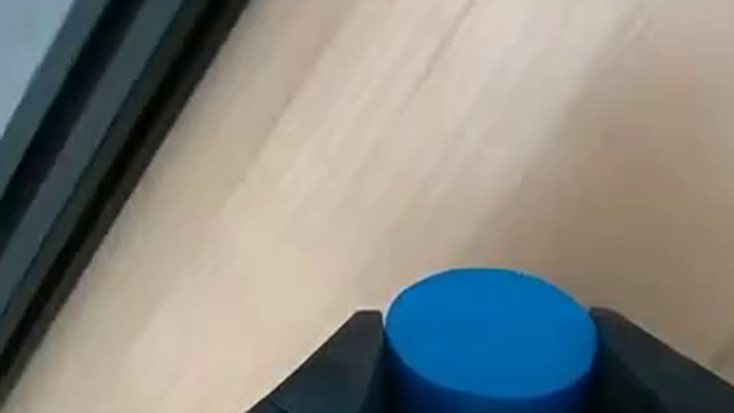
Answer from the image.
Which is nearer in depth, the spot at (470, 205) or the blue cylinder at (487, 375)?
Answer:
blue cylinder at (487, 375)
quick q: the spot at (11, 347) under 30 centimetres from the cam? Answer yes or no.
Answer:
Yes
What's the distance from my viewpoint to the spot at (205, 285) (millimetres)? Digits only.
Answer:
152
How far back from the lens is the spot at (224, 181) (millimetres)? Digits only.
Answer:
148
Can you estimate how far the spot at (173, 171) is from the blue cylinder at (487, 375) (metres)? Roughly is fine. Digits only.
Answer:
0.09
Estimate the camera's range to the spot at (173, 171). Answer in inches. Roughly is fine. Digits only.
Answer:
6
